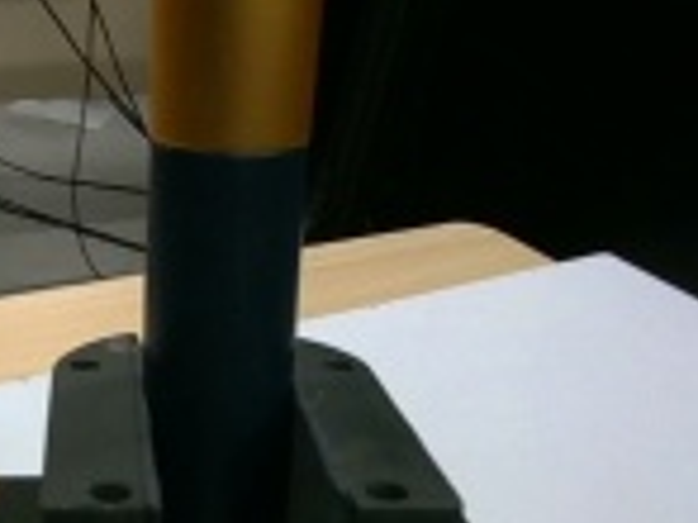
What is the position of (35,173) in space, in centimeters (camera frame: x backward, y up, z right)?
(-231.8, 20.8, -71.9)

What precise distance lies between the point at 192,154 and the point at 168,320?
0.015 m

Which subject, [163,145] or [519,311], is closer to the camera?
[163,145]

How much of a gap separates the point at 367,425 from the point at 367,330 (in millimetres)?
432

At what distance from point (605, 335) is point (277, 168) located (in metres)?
0.515

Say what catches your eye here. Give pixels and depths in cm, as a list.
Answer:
- large brush (230, 373): 8.9 cm

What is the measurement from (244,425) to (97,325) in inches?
16.47

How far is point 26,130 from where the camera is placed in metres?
2.437

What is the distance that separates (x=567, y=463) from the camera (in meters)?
0.459

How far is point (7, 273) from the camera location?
1886 millimetres

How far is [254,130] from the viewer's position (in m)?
0.084

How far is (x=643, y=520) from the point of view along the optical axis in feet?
1.423

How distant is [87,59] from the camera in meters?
1.779

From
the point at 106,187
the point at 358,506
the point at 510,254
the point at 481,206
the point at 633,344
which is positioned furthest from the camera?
the point at 106,187

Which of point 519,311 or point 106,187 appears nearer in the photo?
point 519,311

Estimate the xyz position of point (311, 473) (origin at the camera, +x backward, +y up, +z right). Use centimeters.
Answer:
(-8.7, -1.8, -0.3)

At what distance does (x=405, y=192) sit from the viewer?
5.142 feet

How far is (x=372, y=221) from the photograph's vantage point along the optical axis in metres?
1.567
